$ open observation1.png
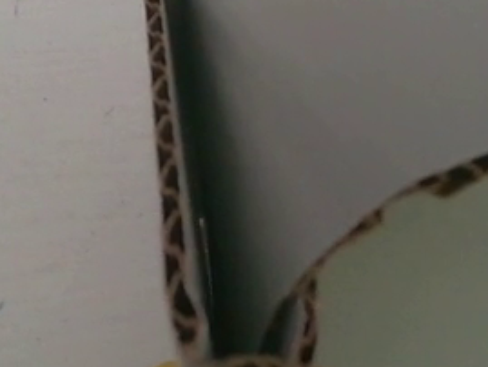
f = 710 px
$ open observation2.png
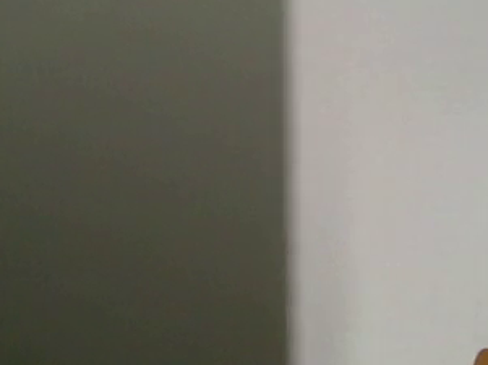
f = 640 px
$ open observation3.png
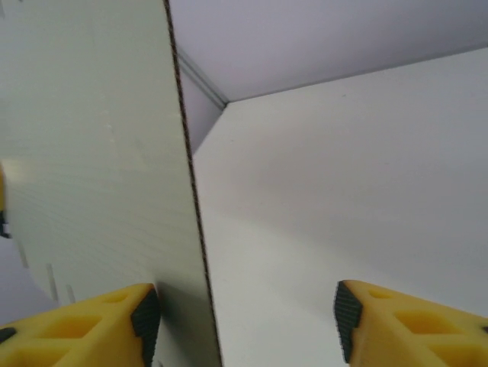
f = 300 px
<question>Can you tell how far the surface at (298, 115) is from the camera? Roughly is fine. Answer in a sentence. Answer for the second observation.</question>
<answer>The scene depth at the surface at (298, 115) is 0.26 m.</answer>
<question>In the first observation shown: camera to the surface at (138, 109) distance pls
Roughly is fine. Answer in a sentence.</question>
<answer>By my estimate, the surface at (138, 109) is 0.14 m from the camera.</answer>
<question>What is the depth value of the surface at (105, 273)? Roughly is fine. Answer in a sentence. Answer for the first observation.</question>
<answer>In camera coordinates, the surface at (105, 273) has a depth of 0.13 m.</answer>
